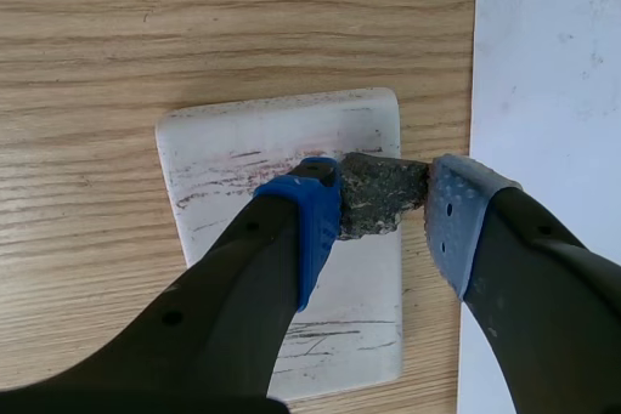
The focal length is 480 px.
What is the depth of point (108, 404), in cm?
4.7
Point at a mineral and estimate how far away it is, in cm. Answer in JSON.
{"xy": [373, 190], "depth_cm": 13.2}
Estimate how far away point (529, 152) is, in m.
0.143
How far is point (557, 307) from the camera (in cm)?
8.4
